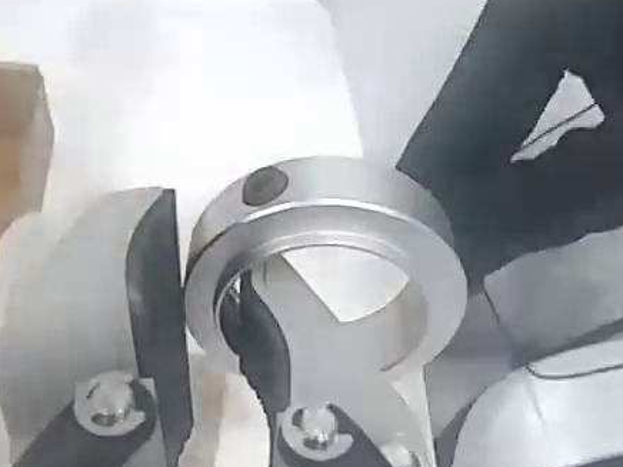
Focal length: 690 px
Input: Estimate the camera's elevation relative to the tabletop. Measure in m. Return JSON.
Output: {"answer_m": 0.377}
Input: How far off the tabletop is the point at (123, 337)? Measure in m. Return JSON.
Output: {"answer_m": 0.280}
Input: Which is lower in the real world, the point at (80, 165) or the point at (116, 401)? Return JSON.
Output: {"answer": "point at (80, 165)"}
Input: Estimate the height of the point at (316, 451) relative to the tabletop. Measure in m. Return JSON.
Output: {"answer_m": 0.287}
